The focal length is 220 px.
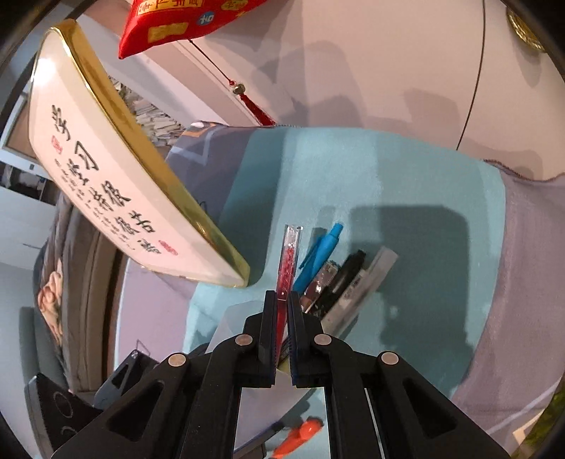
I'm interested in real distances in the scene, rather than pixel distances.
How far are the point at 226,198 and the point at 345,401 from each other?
0.206 metres

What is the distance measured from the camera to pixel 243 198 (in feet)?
0.678

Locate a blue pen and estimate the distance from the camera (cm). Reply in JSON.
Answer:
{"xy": [319, 255], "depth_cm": 15.6}

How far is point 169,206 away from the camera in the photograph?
0.107 metres

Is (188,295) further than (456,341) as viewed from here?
Yes

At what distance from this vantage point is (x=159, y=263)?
209 millimetres

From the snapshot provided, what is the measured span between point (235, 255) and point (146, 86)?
1.857 ft

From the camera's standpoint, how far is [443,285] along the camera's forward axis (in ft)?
0.387

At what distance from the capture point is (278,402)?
0.117 metres

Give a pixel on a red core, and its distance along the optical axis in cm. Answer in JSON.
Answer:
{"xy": [290, 261], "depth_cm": 13.7}

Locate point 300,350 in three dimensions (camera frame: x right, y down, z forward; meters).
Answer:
(0.007, 0.040, 0.071)

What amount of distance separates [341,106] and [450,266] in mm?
377

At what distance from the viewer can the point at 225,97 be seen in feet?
1.473

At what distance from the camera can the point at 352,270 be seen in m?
0.144

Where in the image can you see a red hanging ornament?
[184, 25]

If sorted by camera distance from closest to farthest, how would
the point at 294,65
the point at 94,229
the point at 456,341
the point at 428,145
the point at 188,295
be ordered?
the point at 456,341 → the point at 428,145 → the point at 188,295 → the point at 294,65 → the point at 94,229

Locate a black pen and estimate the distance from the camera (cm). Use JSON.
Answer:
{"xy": [348, 272], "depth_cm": 14.5}

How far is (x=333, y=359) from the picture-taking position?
0.064 metres

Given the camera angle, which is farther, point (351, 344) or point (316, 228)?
point (316, 228)

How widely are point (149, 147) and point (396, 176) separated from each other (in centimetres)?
16.6

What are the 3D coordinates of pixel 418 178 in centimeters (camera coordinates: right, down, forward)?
(10.6, -4.8, 14.0)
